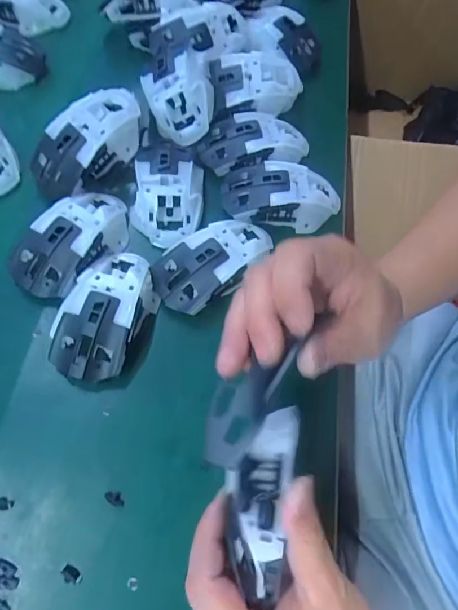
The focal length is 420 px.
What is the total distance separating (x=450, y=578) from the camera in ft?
1.074

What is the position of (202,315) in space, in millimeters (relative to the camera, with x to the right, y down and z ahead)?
(-23, 9, 356)

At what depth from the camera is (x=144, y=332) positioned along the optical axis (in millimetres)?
350

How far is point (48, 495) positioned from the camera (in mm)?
292

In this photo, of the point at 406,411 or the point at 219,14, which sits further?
the point at 219,14

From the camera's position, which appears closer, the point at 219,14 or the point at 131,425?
the point at 131,425

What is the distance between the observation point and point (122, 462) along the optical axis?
0.996ft

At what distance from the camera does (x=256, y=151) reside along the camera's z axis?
16.15 inches

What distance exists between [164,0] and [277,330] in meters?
0.462

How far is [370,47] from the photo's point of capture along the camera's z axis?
0.776 metres

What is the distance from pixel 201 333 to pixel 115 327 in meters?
0.071

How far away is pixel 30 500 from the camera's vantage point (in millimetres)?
289

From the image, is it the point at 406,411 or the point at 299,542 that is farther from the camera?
the point at 406,411

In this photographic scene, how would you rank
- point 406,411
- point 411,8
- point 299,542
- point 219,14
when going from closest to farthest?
point 299,542
point 406,411
point 219,14
point 411,8

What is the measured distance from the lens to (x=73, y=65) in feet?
1.973

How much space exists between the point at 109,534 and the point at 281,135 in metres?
0.376

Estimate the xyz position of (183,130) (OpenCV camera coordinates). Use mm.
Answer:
(-46, -176, 423)

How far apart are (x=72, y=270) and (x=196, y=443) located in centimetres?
17.0

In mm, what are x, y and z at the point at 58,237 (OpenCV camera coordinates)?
(-139, -55, 342)

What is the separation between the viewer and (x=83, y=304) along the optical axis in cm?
32.0

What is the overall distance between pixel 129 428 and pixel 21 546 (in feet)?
0.324

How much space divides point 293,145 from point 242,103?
0.069m

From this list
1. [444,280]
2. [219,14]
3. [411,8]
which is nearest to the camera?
[444,280]
